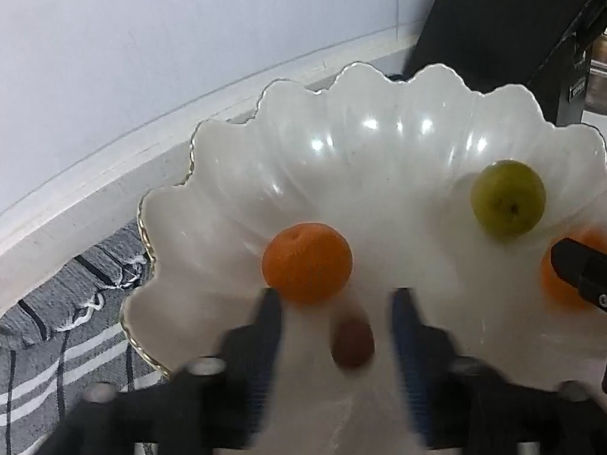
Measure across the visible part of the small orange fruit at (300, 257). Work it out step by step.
Real size: about 4.4 cm
Endpoints: (276, 235), (339, 291)
Size in pixels = sqrt((339 - 276)^2 + (291 - 235)^2) = 84 px
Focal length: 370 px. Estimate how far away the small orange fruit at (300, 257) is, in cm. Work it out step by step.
Depth = focal length * real size / size in pixels = 370 * 4.4 / 84 = 19.4 cm
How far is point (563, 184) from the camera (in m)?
0.215
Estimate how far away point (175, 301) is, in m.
0.155
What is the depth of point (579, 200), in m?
0.204
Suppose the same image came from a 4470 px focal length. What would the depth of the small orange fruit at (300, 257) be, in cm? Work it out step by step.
Depth = focal length * real size / size in pixels = 4470 * 4.4 / 84 = 234.1 cm
